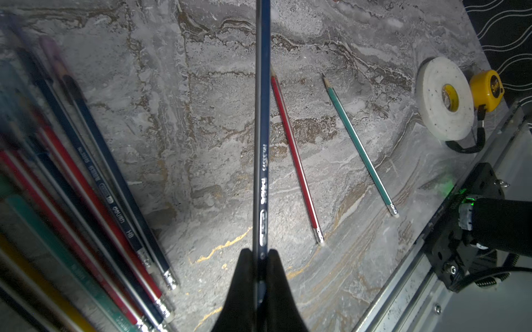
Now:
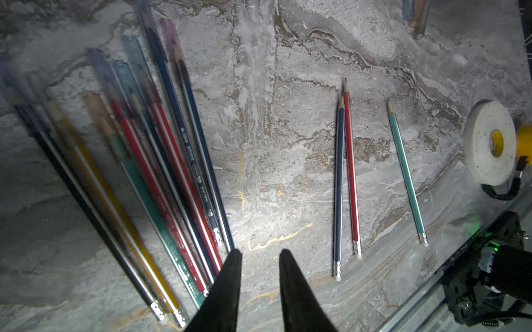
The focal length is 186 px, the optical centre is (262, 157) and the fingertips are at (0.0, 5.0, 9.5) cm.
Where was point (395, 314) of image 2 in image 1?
[379, 297]
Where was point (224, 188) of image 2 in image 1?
[147, 203]
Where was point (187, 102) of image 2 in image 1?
[82, 119]
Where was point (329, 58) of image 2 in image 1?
[249, 45]
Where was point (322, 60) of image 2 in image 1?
[241, 49]
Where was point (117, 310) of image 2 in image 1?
out of view
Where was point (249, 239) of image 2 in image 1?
[188, 253]
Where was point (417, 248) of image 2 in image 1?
[389, 221]
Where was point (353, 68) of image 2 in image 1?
[278, 51]
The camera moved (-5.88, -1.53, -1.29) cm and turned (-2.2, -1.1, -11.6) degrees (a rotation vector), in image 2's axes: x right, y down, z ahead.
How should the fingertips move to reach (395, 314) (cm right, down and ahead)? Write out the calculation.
Same point in image 1: (379, 297)
Lens distortion: small
Without the rotation = (379, 297) rotated by (2.2, 1.1, 11.6) degrees = (351, 308)
Disparity in x = 351 - 395 = -44 px
Pixels from centre = 351 - 262 = 89 px
Depth = (focal length · move right - pixels from centre · move ahead) / disparity = (186 · (-5.88) - 89 · (-1.29)) / (-44) = (-1093.68 - (-114.81)) / (-44) = -978.87 / (-44) = 22.2 cm
Right of the camera ≈ 16.0 cm
Down from the camera ≈ 17.6 cm
From the fingertips = (right, down, depth) - fingertips = (16.0, 17.6, 22.2) - (0.0, 5.0, 9.5) = (16.0, 12.6, 12.7) cm
Would the fingertips close on that exact spot? no
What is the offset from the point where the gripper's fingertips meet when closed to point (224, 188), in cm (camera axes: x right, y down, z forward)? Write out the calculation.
Same point in image 1: (147, 203)
Lens distortion: small
Without the rotation = (147, 203) rotated by (2.2, 1.1, 11.6) degrees = (147, 172)
Disparity in x = 147 - 224 = -77 px
Pixels from centre = 147 - 262 = -115 px
Depth = (focal length · move right - pixels from centre · move ahead) / disparity = (186 · (-5.88) - (-115) · (-1.29)) / (-77) = (-1093.68 - 148.35) / (-77) = -1242.03 / (-77) = 16.1 cm
Right of the camera ≈ -3.3 cm
Down from the camera ≈ 2.5 cm
From the fingertips = (right, down, depth) - fingertips = (-3.3, 2.5, 16.1) - (0.0, 5.0, 9.5) = (-3.3, -2.5, 6.6) cm
Would the fingertips close on that exact spot? no
